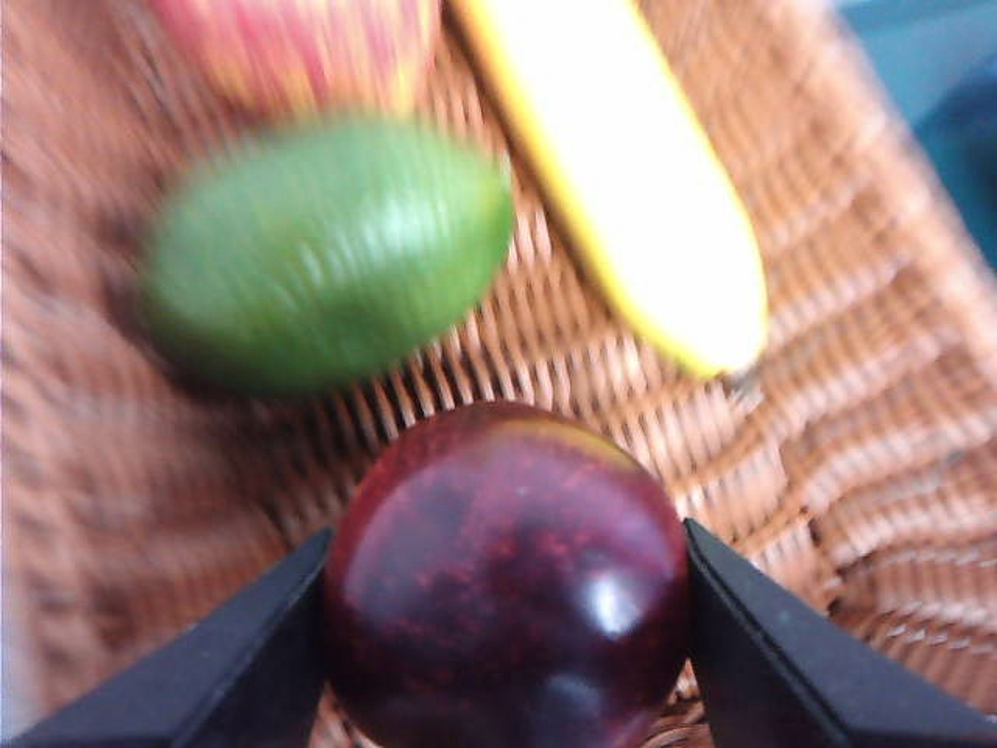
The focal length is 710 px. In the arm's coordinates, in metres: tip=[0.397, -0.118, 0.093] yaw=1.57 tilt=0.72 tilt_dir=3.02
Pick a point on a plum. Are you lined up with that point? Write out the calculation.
Plum: at (507, 577)
Where the gripper would land if lowered straight down: (515, 544)
Gap right in the image ≈ -0.004 m
Gap up in the image ≈ -0.008 m
Image right, in the arm's axes = (cos(yaw), sin(yaw)) = (cos(1.57), sin(1.57)) = (0.001, 1.000)
Image up, in the arm's axes = (-sin(yaw), cos(yaw)) = (-1.000, 0.001)
Move = gap right × image right + gap up × image up = -0.004 × (0.001, 1.000) + (-0.008) × (-1.000, 0.001) = (0.008, -0.004) m
Goal = tip + move = (0.397, -0.118) + (0.008, -0.004) = (0.405, -0.122) m
Distance to move = √(0.008² + (-0.004)²) = 0.009 m
Lined up (within 0.02 m)? 0.009 < 0.02, so yes
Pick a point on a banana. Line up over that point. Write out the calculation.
Banana: at (623, 187)
Where the gripper would land if lowered straight down: (515, 544)
Gap right in the image ≈ 0.028 m
Gap up in the image ≈ 0.085 m
Image right, in the arm's axes = (cos(yaw), sin(yaw)) = (cos(1.57), sin(1.57)) = (0.001, 1.000)
Image up, in the arm's axes = (-sin(yaw), cos(yaw)) = (-1.000, 0.001)
Move = gap right × image right + gap up × image up = 0.028 × (0.001, 1.000) + 0.085 × (-1.000, 0.001) = (-0.085, 0.028) m
Goal = tip + move = (0.397, -0.118) + (-0.085, 0.028) = (0.312, -0.090) m
Distance to move = √((-0.085)² + 0.028²) = 0.089 m
Already lined up (within 0.02 m)? 0.089 ≥ 0.02, so no
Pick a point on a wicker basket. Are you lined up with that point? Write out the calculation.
Wicker basket: at (873, 390)
Where the gripper would land if lowered straight down: (515, 544)
Gap right in the image ≈ 0.089 m
Gap up in the image ≈ 0.039 m
Image right, in the arm's axes = (cos(yaw), sin(yaw)) = (cos(1.57), sin(1.57)) = (0.001, 1.000)
Image up, in the arm's axes = (-sin(yaw), cos(yaw)) = (-1.000, 0.001)
Move = gap right × image right + gap up × image up = 0.089 × (0.001, 1.000) + 0.039 × (-1.000, 0.001) = (-0.039, 0.089) m
Goal = tip + move = (0.397, -0.118) + (-0.039, 0.089) = (0.358, -0.029) m
Distance to move = √((-0.039)² + 0.089²) = 0.097 m
Lined up (within 0.02 m)? 0.097 ≥ 0.02, so no
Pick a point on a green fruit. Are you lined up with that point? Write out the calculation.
Green fruit: at (327, 250)
Where the gripper would land if lowered straight down: (515, 544)
Gap right in the image ≈ -0.036 m
Gap up in the image ≈ 0.057 m
Image right, in the arm's axes = (cos(yaw), sin(yaw)) = (cos(1.57), sin(1.57)) = (0.001, 1.000)
Image up, in the arm's axes = (-sin(yaw), cos(yaw)) = (-1.000, 0.001)
Move = gap right × image right + gap up × image up = -0.036 × (0.001, 1.000) + 0.057 × (-1.000, 0.001) = (-0.057, -0.036) m
Goal = tip + move = (0.397, -0.118) + (-0.057, -0.036) = (0.340, -0.154) m
Distance to move = √((-0.057)² + (-0.036)²) = 0.067 m
Lined up (within 0.02 m)? 0.067 ≥ 0.02, so no
